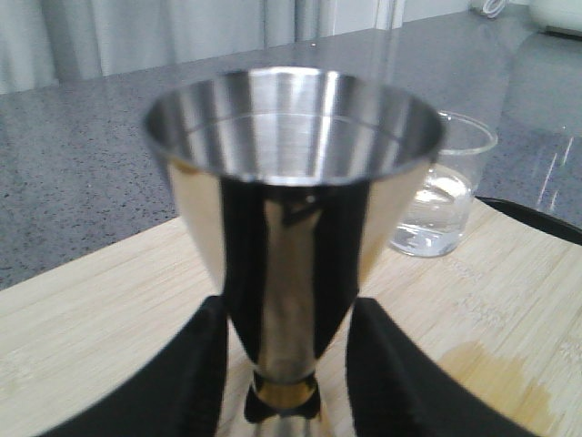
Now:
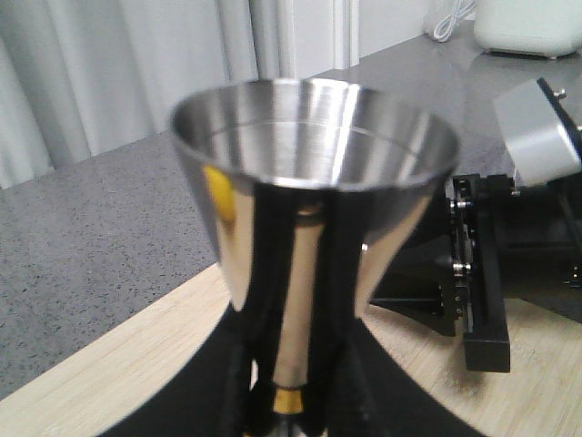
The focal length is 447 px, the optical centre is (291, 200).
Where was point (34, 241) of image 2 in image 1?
[25, 148]
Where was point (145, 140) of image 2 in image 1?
[165, 68]
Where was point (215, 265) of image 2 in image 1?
hidden
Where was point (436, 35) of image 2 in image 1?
[485, 10]
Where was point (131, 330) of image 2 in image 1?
[137, 248]
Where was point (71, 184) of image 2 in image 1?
[76, 98]
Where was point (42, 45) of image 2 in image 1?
out of view
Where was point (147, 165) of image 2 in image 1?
[166, 90]
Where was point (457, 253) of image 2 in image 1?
out of view
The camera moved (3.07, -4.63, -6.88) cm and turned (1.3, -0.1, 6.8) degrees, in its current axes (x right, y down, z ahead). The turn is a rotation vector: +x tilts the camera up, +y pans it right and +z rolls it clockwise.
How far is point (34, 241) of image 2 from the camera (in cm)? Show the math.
Same point in image 1: (25, 148)
Lens distortion: small
Corrected for the turn = (25, 148) rotated by (-1.3, 0.1, -6.8) degrees = (23, 190)
Shift in y = 190 − 241 = -51 px
Pixels from centre = 190 − 200 = -10 px
Depth = (focal length × move down − pixels from centre × move ahead) ÷ shift = (447 × (-4.63) − (-10) × (-6.88)) ÷ (-51) = (-2069.61 − 68.8) ÷ (-51) = -2138.41 ÷ (-51) = 41.9 cm
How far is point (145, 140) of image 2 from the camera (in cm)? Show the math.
Same point in image 1: (165, 68)
Lens distortion: small
Corrected for the turn = (165, 68) rotated by (-1.3, 0.1, -6.8) degrees = (153, 95)
Shift in y = 95 − 140 = -45 px
Pixels from centre = 95 − 200 = -105 px
Depth = (focal length × move down − pixels from centre × move ahead) ÷ shift = (447 × (-4.63) − (-105) × (-6.88)) ÷ (-45) = (-2069.61 − 722.4) ÷ (-45) = -2792.01 ÷ (-45) = 62.0 cm
